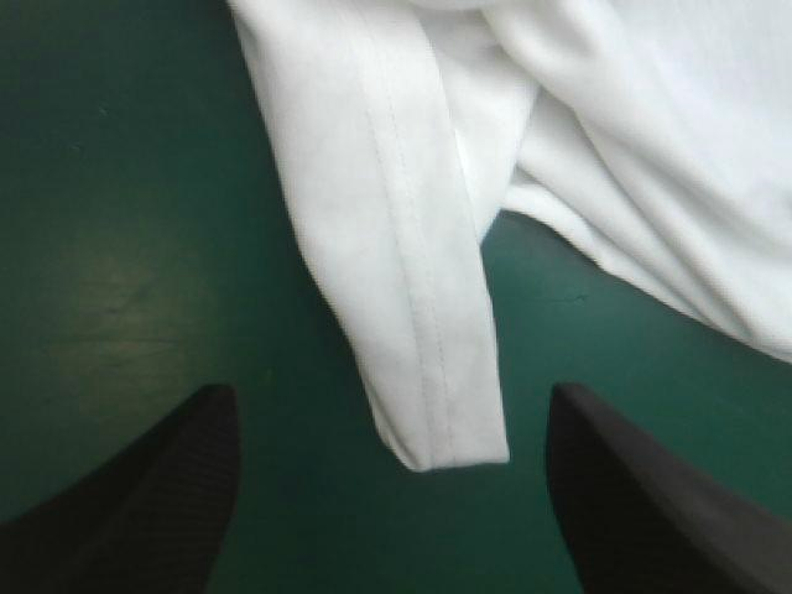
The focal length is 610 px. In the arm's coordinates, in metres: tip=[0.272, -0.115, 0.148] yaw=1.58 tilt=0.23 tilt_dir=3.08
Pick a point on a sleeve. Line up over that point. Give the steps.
Sleeve: at (426, 359)
Spot straight below the gripper: (393, 360)
Gap right in the image ≈ 0.009 m
Gap up in the image ≈ 0.000 m
Image right, in the arm's axes = (cos(yaw), sin(yaw)) = (cos(1.58), sin(1.58)) = (-0.009, 1.000)
Image up, in the arm's axes = (-sin(yaw), cos(yaw)) = (-1.000, -0.009)
Move = gap right × image right + gap up × image up = 0.009 × (-0.009, 1.000) + 0.000 × (-1.000, -0.009) = (0.000, 0.009) m
New position = tip + move = (0.272, -0.115) + (0.000, 0.009) = (0.272, -0.106) m
Length of the move = √(0.000² + 0.009²) = 0.009 m
Already lined up (within 0.02 m)? 0.009 < 0.02, so yes
